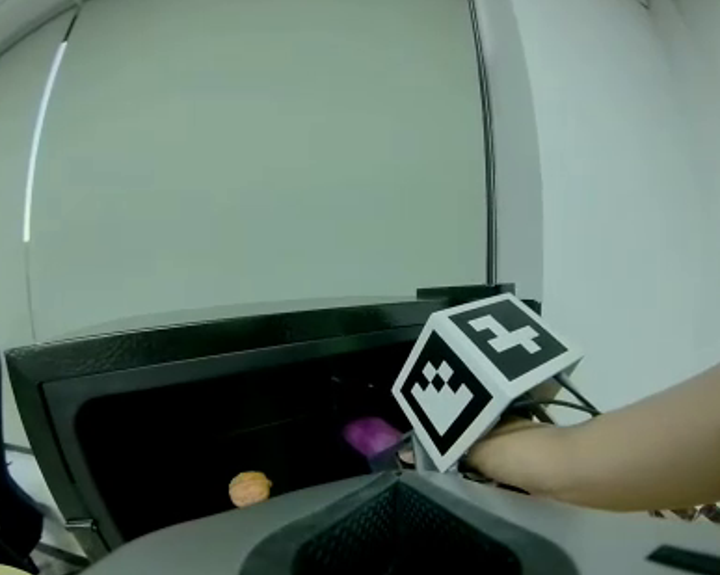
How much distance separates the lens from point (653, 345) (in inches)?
23.36

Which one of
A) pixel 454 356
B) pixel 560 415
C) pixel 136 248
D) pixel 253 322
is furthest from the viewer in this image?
pixel 560 415

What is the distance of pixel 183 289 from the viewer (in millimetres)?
561

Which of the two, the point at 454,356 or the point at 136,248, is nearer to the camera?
the point at 454,356

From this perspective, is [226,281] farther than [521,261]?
No

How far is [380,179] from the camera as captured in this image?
75.1 cm

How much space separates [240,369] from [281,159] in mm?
608

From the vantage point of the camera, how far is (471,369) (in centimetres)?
12.7

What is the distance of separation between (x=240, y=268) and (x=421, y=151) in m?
0.603

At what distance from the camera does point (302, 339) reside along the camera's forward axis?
0.186m

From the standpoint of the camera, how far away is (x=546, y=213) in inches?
26.35

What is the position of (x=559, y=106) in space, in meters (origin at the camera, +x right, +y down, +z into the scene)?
(0.574, -0.573, 0.677)

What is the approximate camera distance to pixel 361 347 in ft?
0.686

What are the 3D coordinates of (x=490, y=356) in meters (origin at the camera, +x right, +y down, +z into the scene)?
(0.065, 0.033, 0.128)

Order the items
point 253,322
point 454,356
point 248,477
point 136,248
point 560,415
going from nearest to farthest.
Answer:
point 454,356, point 253,322, point 248,477, point 136,248, point 560,415

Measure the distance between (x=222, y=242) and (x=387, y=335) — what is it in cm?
50.9

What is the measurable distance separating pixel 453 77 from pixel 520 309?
106.3cm

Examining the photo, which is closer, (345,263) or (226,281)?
(226,281)

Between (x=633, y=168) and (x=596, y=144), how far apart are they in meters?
0.144

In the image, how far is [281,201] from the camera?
65.2 cm

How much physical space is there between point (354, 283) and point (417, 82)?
0.679 meters

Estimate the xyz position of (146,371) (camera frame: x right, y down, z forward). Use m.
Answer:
(-0.121, 0.042, 0.136)

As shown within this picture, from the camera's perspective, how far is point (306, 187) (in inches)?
26.68
